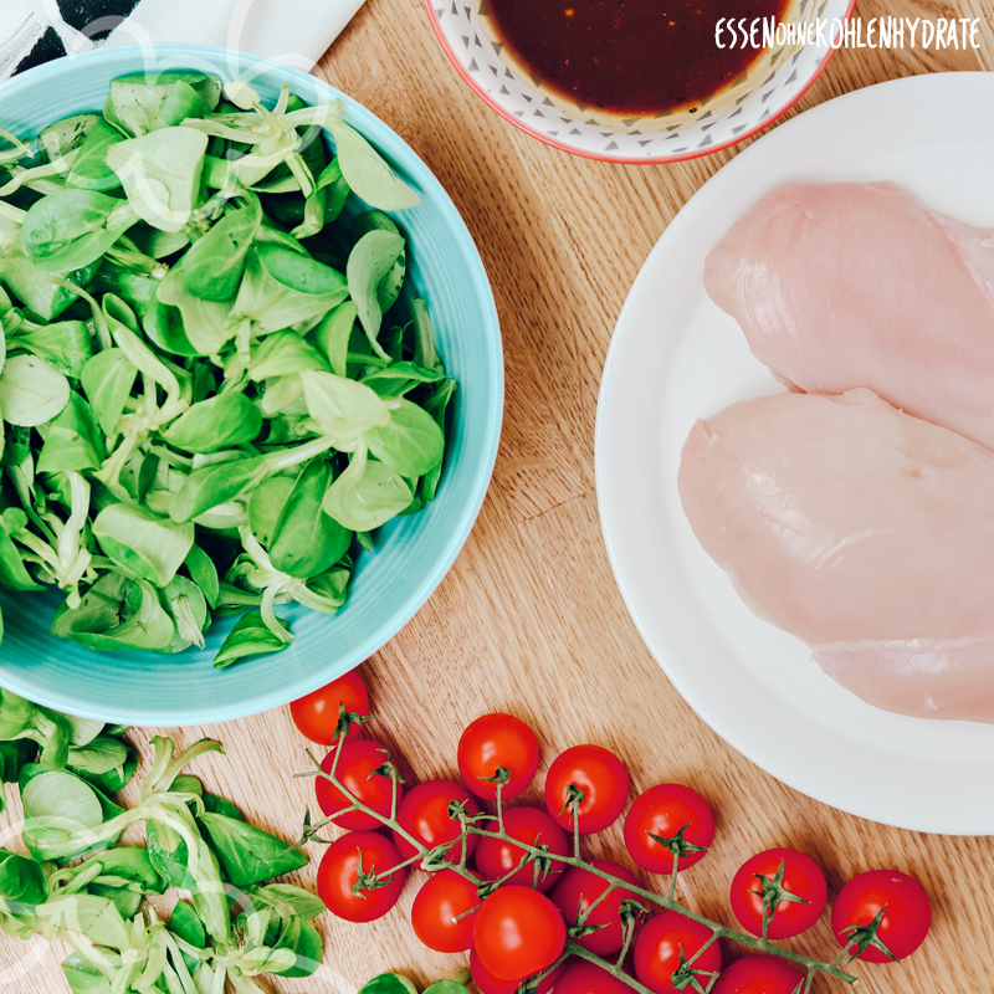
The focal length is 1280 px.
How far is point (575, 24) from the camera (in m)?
0.332
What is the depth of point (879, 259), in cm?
34.6
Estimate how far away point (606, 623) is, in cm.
39.1
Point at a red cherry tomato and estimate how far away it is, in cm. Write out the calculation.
Position in the image: (893, 920)
Edges: (831, 910), (931, 916)
Size in the image = √((931 - 831)² + (916 - 910)²) = 100 px
Physical size ≈ 2.9 cm
Depth = focal length × physical size / size in the image = 1280 × 2.9 / 100 = 37.1 cm
